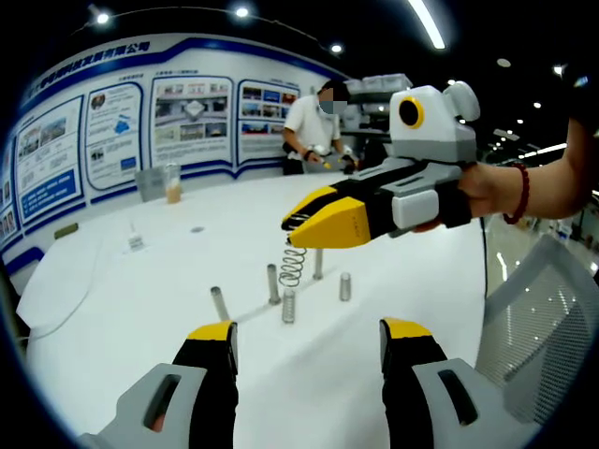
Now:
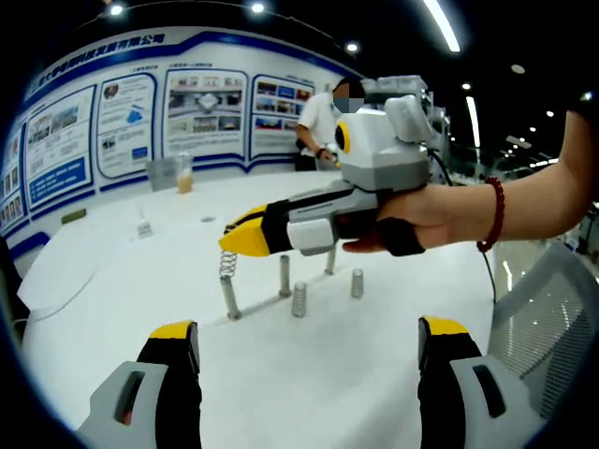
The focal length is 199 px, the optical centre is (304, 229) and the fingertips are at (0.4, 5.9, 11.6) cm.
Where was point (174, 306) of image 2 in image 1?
[170, 318]
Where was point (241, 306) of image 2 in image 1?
[233, 315]
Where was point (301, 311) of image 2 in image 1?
[291, 317]
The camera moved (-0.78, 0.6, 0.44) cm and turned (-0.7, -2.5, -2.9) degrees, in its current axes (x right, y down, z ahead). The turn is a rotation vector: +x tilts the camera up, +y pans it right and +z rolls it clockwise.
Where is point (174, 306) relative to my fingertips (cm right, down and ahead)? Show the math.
Same point in image 1: (170, 318)
Lens distortion: too large to triangulate
Depth by eye ≈ 20.3 cm
Right of the camera ≈ -16.8 cm
Down from the camera ≈ 10.0 cm
From the fingertips = (right, down, depth) - fingertips = (-16.8, 10.0, 20.3) - (0.4, 5.9, 11.6) = (-17.2, 4.1, 8.7) cm
Is that point where the fingertips would close? no
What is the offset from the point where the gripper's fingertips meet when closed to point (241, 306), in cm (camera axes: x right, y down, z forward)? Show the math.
Same point in image 1: (233, 315)
Lens distortion: too large to triangulate
Depth by eye ≈ 22.4 cm
Right of the camera ≈ -7.7 cm
Down from the camera ≈ 9.5 cm
From the fingertips = (right, down, depth) - fingertips = (-7.7, 9.5, 22.4) - (0.4, 5.9, 11.6) = (-8.1, 3.6, 10.8) cm
Is that point where the fingertips would close? no
